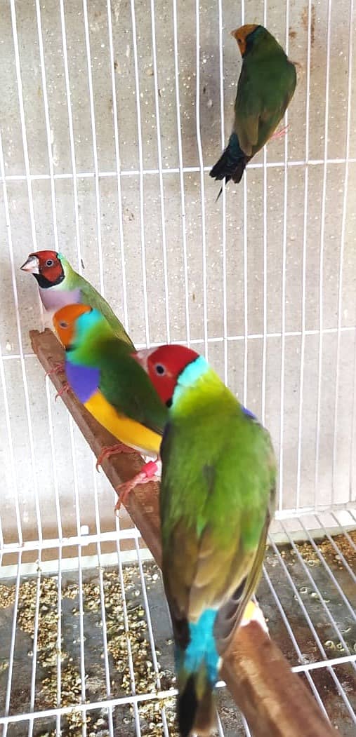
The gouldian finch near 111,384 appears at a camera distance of 15.0 inches.
